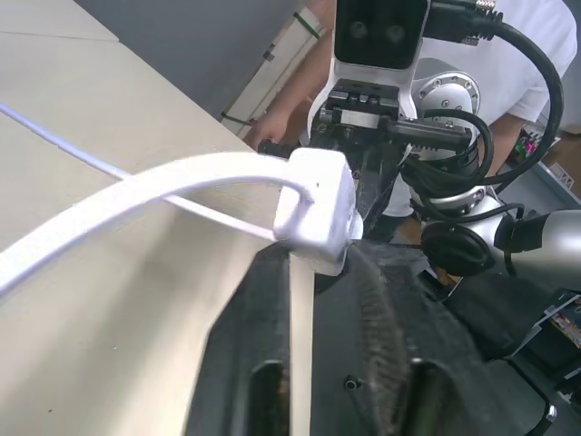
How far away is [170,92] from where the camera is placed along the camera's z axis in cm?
54.1

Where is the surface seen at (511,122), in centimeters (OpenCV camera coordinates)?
(50.2, -22.1, 80.4)

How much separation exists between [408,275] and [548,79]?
167 millimetres

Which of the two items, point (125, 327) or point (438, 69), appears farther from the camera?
point (438, 69)

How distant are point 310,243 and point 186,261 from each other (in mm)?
218

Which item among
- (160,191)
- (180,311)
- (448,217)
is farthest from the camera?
(448,217)

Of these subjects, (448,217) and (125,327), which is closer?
(125,327)

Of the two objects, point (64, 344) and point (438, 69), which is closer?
point (64, 344)

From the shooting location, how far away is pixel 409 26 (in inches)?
6.33

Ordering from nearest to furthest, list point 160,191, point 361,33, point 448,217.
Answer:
point 160,191 → point 361,33 → point 448,217

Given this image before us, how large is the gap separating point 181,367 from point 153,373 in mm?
19

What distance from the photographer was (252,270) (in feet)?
0.257

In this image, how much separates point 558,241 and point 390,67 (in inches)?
8.48

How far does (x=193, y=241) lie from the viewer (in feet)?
1.012

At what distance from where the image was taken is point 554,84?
17.7 centimetres

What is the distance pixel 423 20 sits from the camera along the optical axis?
0.516 feet

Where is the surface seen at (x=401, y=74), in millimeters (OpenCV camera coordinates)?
(57, -74, 182)

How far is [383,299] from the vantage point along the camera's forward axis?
0.225ft

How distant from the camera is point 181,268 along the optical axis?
27.4 cm

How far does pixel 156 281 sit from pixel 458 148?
20.6 centimetres

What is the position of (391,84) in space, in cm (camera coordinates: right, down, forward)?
(5.3, -7.1, 18.8)

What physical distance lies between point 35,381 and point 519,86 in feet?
2.938

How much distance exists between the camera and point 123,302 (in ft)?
0.719
